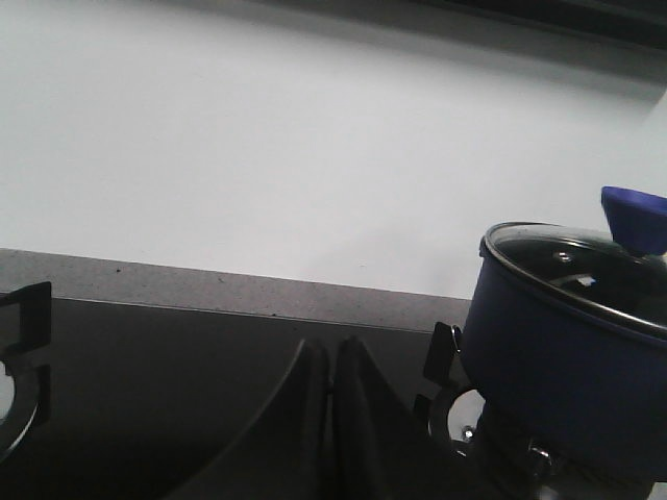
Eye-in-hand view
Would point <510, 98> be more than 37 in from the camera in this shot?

no

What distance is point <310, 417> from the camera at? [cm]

The depth is 7.9 cm.

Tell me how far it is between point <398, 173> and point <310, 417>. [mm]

About 484 mm apart.

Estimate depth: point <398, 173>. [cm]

Its depth is about 54.9 cm.

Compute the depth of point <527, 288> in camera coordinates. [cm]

Maybe 27.5 cm.

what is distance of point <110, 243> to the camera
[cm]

I'd say 52.9 cm.

